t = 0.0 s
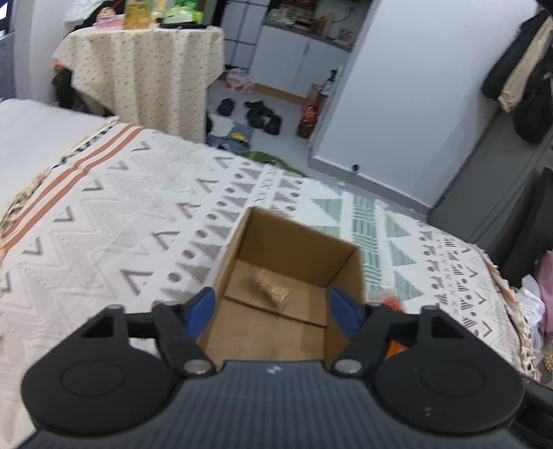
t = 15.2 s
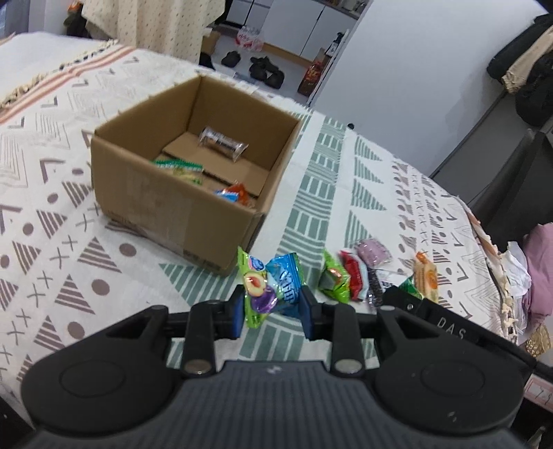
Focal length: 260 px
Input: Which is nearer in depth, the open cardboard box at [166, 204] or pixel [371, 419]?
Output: pixel [371, 419]
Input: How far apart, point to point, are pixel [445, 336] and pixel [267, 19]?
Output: 110.1 inches
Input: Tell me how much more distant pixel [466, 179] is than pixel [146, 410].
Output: 42.7 inches
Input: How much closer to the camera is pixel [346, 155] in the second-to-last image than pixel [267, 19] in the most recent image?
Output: 17.4 inches
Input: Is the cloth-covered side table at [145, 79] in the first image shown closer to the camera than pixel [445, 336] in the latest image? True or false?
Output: false
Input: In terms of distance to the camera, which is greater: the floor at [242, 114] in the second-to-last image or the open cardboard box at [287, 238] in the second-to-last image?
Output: the floor
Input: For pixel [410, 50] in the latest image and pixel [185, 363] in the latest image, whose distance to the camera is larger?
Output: pixel [410, 50] in the latest image
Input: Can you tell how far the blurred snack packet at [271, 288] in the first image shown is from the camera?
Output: 13.1 inches
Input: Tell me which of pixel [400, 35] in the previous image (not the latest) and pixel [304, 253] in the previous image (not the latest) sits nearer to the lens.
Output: pixel [304, 253] in the previous image (not the latest)
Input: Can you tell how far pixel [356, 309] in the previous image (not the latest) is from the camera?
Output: 4.1 inches
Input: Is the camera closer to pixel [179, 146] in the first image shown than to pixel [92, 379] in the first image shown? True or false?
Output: false
